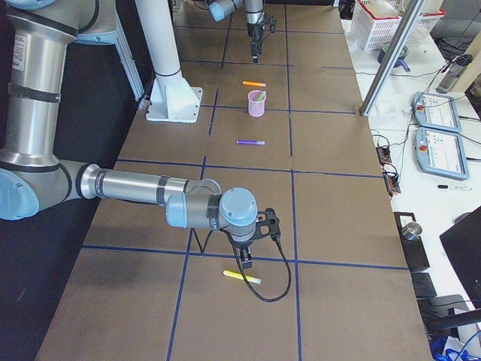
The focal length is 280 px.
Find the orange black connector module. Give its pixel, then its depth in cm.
(383, 153), 138.6 cm
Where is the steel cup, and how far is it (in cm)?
(411, 230), 108.6 cm
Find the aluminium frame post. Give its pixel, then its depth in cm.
(382, 80), 124.6 cm
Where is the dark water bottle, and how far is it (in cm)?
(460, 62), 157.2 cm
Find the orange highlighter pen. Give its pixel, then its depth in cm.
(248, 83), 158.7 cm
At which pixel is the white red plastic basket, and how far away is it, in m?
(374, 24), 1.812 m
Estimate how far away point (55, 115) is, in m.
0.60
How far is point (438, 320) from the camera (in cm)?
94.2
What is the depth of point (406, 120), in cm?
157.5
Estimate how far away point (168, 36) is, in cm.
113.9
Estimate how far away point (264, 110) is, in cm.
145.8
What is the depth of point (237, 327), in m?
0.89
